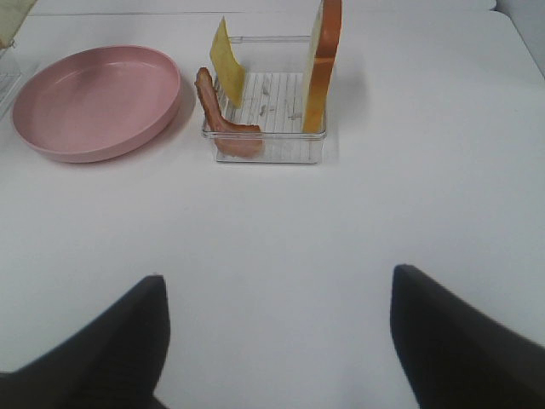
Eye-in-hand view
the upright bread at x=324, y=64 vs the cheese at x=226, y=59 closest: the upright bread
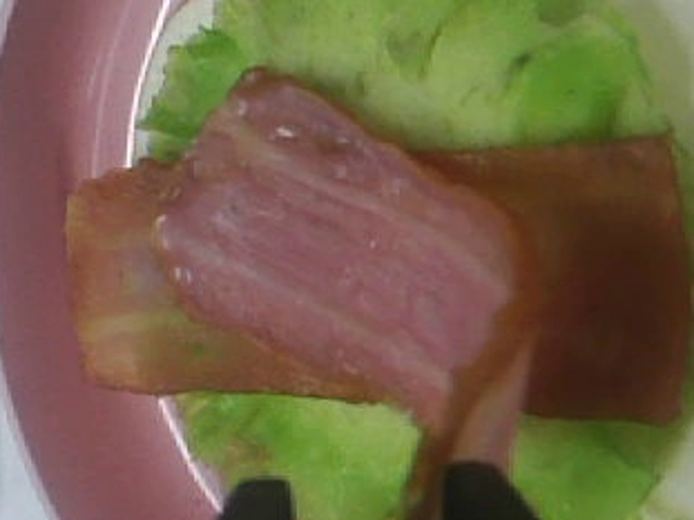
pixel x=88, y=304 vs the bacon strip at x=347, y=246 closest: the bacon strip at x=347, y=246
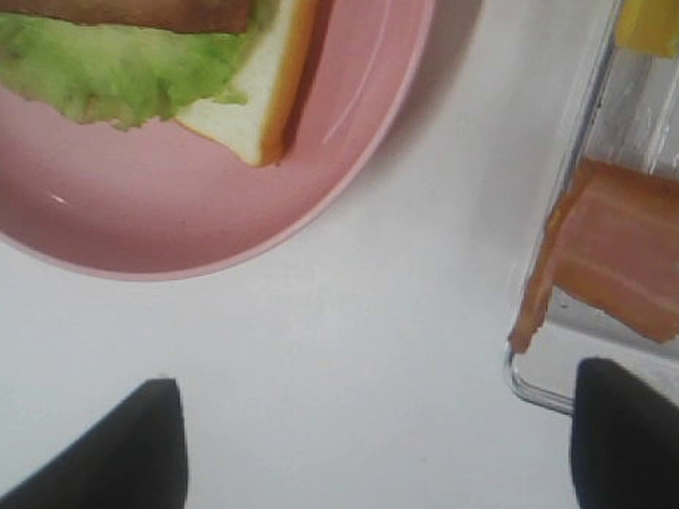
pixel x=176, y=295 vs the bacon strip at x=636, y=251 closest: the bacon strip at x=636, y=251
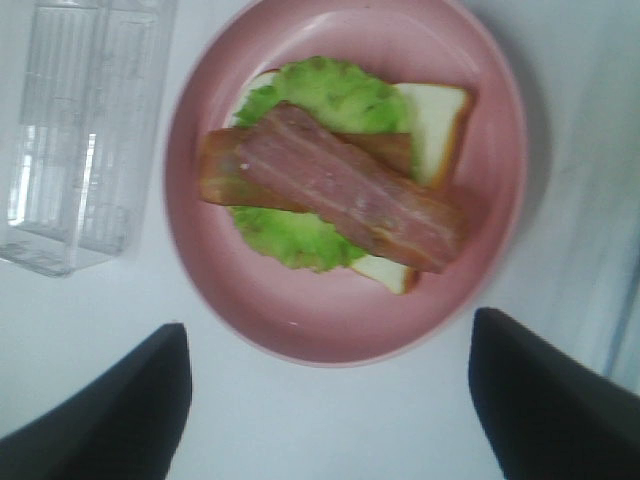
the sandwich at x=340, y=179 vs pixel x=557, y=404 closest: pixel x=557, y=404
